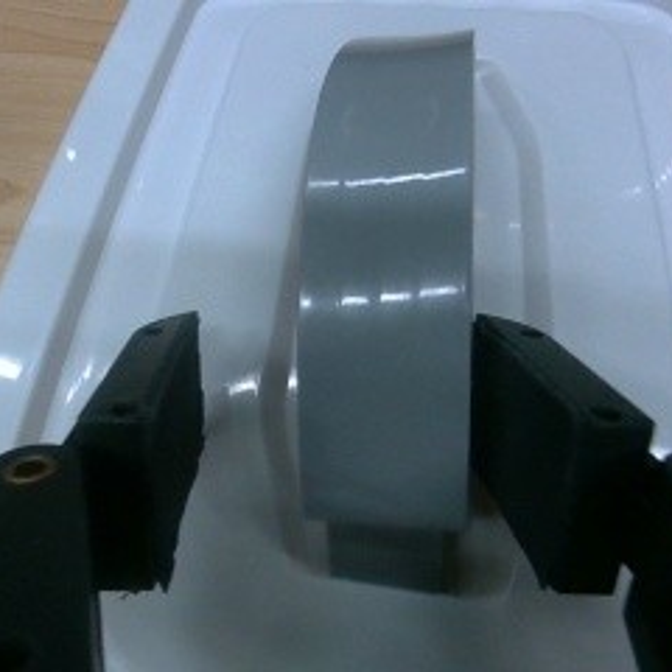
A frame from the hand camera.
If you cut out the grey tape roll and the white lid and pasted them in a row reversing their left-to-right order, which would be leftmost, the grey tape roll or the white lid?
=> The white lid.
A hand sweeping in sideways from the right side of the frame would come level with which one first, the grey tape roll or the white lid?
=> The white lid.
